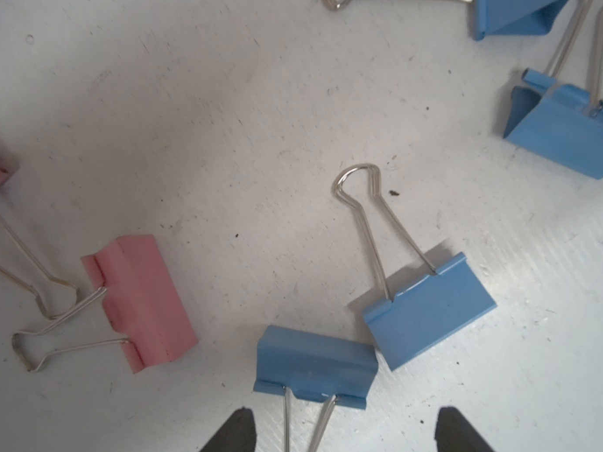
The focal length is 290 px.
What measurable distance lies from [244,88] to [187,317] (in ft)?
0.325

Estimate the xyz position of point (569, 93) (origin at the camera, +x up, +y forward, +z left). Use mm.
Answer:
(52, 115, -111)

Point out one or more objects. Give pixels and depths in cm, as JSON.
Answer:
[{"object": "blue clip", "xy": [316, 366], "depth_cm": 12.0}]

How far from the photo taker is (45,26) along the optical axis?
144mm

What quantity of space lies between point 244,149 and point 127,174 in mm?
53

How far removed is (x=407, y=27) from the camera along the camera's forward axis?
129mm

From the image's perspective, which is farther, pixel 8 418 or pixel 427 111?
pixel 8 418

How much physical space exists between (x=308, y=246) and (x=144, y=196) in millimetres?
76

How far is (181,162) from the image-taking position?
0.139 metres

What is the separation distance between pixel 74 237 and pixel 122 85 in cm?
6.7

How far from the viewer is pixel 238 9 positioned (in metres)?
0.136

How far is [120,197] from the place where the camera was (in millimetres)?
141

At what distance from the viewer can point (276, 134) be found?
0.441ft

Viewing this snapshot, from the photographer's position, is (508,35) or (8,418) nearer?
(508,35)

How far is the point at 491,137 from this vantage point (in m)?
0.125

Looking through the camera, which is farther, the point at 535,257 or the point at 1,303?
the point at 1,303

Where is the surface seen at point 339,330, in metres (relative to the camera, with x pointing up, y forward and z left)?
(-0.046, 0.132, -0.018)

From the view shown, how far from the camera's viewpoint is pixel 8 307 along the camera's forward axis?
0.147m
